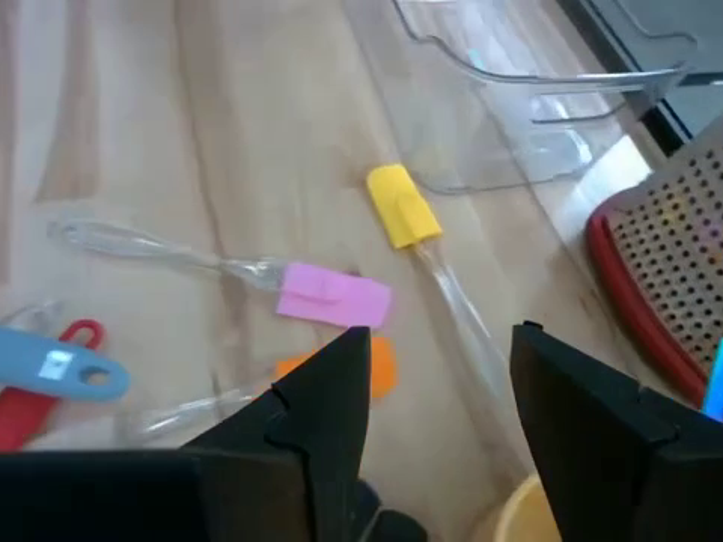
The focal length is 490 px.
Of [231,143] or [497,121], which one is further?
[231,143]

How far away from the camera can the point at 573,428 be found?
2.92 inches

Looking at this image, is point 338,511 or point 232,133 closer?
point 338,511

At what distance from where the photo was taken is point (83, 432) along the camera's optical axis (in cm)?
23.6

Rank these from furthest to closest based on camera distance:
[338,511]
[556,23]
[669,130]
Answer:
1. [556,23]
2. [669,130]
3. [338,511]

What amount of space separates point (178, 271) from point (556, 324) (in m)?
0.22

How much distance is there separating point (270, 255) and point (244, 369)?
2.73 inches

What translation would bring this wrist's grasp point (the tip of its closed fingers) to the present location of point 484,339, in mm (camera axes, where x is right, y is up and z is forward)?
(53, -22, 180)

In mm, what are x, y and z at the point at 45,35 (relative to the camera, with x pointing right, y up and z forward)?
(-216, 163, 355)

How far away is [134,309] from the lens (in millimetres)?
267

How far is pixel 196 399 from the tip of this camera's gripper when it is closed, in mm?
179

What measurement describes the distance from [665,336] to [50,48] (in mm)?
436

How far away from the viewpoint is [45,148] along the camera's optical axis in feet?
1.01

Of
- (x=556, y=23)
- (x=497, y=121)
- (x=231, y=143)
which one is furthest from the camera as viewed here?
(x=556, y=23)

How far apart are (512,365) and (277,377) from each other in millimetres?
175

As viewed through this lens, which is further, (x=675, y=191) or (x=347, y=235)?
(x=347, y=235)

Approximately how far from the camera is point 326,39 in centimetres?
39.4

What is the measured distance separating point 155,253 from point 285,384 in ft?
0.76

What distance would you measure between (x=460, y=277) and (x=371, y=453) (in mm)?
118

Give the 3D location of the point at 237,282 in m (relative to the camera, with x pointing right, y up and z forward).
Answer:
(-0.069, -0.006, 0.281)

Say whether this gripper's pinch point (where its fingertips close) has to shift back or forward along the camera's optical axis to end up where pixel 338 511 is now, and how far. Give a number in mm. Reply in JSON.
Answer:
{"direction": "back", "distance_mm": 30}

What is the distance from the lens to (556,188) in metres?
0.35

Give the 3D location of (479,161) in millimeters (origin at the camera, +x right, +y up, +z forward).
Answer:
(79, 73, 321)

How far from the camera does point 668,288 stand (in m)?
0.26

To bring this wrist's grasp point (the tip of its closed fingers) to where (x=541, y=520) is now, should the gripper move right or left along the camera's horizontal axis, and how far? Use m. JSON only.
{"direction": "right", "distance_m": 0.049}

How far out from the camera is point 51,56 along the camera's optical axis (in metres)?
0.35

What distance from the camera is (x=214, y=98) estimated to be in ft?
1.14
